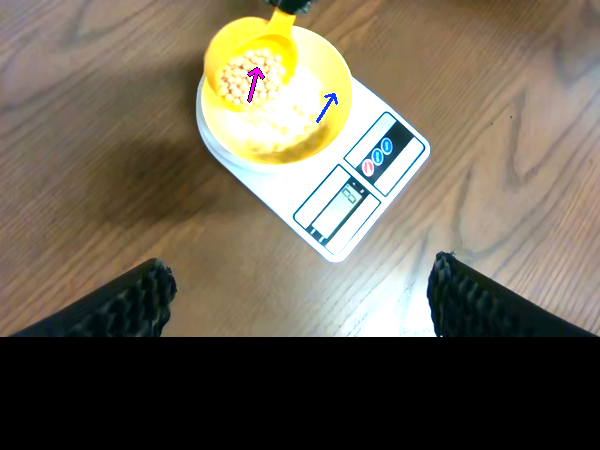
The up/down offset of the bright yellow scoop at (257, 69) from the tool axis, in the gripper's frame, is 41mm up.
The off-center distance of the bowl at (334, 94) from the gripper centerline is 29mm to the right.
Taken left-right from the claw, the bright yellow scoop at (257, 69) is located 31mm to the left.
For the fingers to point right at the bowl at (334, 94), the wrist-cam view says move up.
